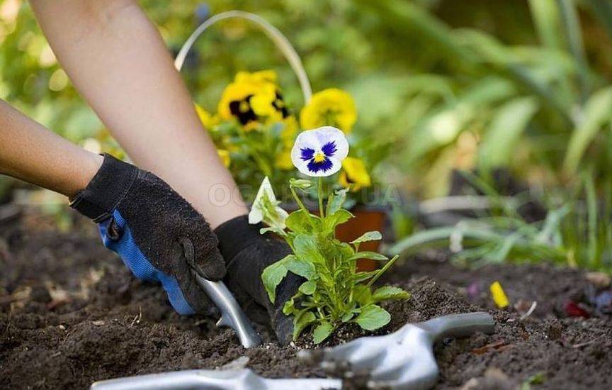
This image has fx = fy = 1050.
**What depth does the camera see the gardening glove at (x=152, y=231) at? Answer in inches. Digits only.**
37.0

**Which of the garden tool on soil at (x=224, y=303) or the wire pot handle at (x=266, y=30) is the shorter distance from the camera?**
garden tool on soil

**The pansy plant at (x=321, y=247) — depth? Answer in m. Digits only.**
0.889

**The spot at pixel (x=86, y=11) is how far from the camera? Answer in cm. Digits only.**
104.2

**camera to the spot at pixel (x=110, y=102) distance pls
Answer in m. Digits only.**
1.050

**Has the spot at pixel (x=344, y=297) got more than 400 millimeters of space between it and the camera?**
yes

